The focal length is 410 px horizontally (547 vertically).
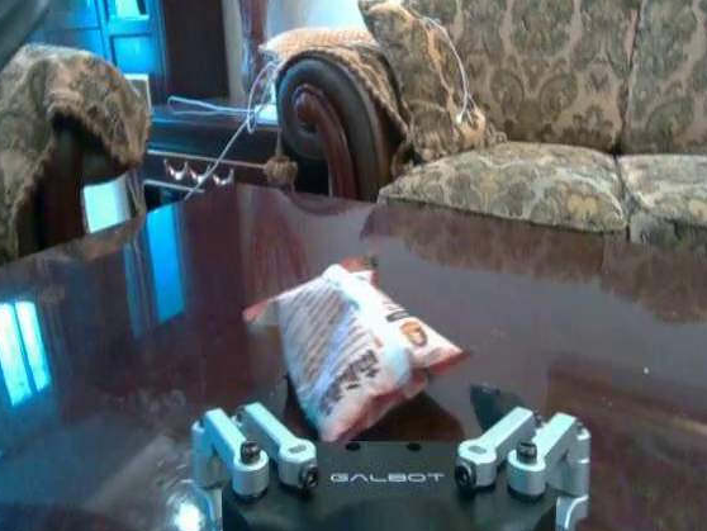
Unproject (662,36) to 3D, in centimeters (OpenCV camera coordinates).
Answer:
(87.1, -48.6, 114.9)

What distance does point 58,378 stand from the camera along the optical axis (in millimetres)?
266

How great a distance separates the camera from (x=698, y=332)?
30.0 cm

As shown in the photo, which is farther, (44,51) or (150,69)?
(150,69)

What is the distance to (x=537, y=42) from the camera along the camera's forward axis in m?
1.280

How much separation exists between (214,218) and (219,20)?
77.89 inches

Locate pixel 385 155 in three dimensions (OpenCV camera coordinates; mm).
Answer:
(81, -208, 1033)

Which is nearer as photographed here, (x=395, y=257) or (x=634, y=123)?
(x=395, y=257)

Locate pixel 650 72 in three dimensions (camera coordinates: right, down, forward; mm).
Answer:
(848, -412, 1162)

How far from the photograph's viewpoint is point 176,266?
417mm

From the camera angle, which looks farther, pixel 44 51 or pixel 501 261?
pixel 44 51

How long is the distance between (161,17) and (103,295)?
75.52 inches

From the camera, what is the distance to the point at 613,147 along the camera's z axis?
1210mm

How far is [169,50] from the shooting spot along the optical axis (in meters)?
1.964

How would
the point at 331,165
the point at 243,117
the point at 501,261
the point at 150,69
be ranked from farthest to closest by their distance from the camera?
the point at 150,69 > the point at 243,117 > the point at 331,165 > the point at 501,261

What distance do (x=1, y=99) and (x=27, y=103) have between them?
0.057m

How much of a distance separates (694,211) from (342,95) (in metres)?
0.732

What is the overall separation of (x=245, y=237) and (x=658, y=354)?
40.3 cm

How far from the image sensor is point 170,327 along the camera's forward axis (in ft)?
1.051

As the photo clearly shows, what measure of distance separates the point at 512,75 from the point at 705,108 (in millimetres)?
508

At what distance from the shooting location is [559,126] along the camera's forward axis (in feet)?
4.136

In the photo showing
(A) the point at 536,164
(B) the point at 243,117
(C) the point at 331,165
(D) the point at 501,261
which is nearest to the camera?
(D) the point at 501,261

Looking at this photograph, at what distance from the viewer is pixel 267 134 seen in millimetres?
1222
